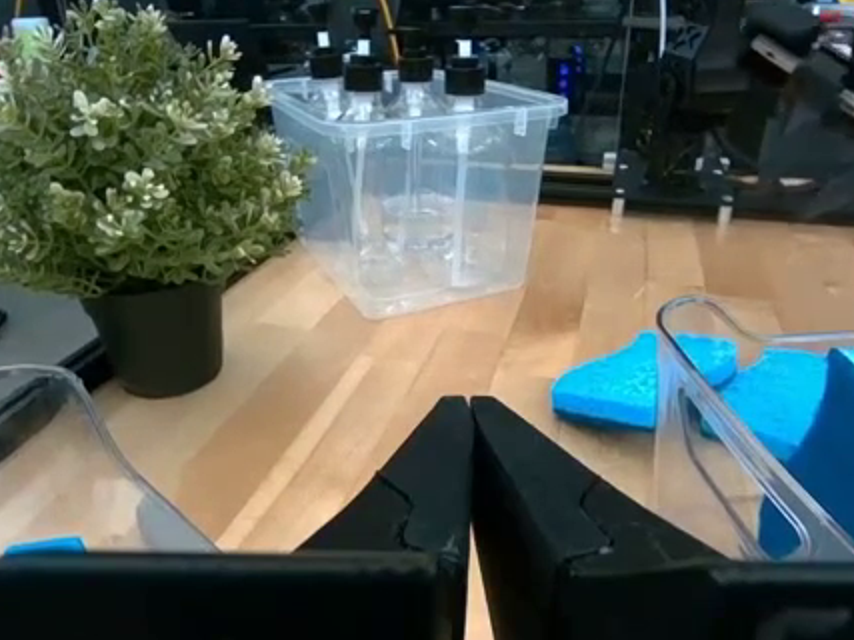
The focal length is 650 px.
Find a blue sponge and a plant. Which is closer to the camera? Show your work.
Blue sponge: pixel (607, 393), depth ~ 35.1 cm
Plant: pixel (121, 189), depth ~ 30.1 cm
Comparison: 30.1 < 35.1
Answer: plant
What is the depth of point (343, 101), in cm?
51.6
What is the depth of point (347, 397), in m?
0.40
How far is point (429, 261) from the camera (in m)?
0.49
